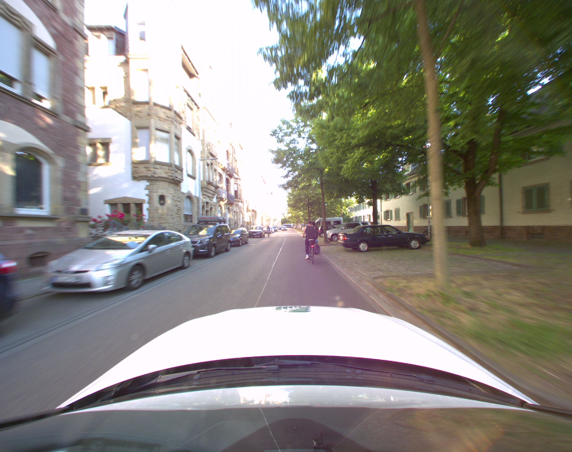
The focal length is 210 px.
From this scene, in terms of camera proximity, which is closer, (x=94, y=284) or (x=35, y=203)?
(x=94, y=284)

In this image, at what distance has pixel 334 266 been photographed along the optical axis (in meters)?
8.14

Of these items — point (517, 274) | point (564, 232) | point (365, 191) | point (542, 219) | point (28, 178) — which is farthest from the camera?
point (365, 191)

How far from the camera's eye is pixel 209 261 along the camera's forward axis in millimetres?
9922

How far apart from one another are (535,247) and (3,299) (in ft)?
53.8

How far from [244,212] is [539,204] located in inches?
1277

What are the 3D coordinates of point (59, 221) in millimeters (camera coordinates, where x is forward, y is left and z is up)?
(7177, 7742, 119)

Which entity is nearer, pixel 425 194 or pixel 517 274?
pixel 517 274

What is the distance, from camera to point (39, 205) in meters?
7.17

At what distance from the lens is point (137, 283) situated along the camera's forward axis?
18.1ft

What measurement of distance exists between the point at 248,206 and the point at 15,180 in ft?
122

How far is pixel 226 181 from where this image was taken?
27.7m

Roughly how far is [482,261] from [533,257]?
5.33ft

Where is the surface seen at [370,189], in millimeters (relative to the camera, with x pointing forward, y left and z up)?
(22027, -8249, 3530)

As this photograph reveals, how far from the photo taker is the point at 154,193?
13.4 metres

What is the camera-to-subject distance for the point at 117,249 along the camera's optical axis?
5524 millimetres

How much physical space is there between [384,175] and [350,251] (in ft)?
21.8

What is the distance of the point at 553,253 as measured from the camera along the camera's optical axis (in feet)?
26.2

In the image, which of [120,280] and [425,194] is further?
[425,194]

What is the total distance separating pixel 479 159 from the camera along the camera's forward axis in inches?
398

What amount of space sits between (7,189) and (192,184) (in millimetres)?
11619

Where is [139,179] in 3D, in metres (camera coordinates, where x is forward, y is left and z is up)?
(13.22, 9.32, 2.75)

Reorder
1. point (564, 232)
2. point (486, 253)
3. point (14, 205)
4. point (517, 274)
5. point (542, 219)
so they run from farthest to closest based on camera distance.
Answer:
point (542, 219) → point (564, 232) → point (486, 253) → point (14, 205) → point (517, 274)
